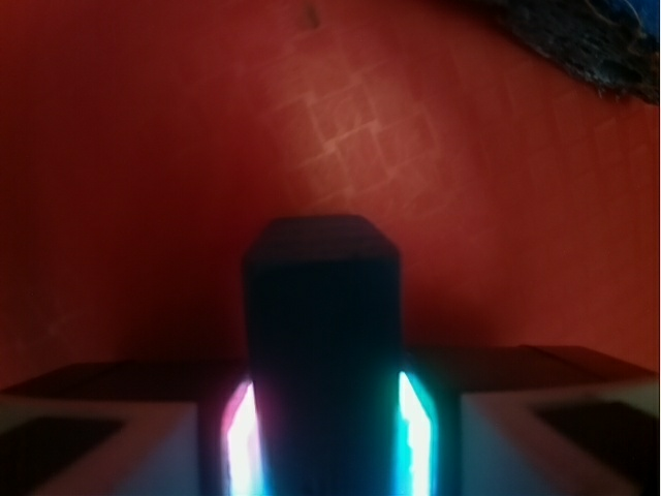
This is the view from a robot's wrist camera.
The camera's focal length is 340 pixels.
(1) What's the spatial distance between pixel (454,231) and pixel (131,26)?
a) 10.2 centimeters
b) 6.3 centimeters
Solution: b
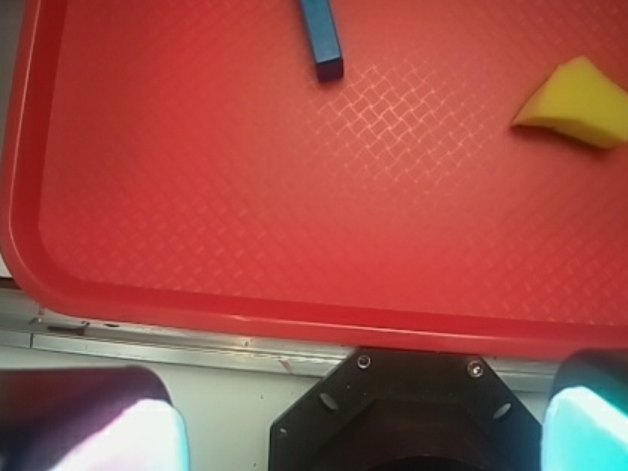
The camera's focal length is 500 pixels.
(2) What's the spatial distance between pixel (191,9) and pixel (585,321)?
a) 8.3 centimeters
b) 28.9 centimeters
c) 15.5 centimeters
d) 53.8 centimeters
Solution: b
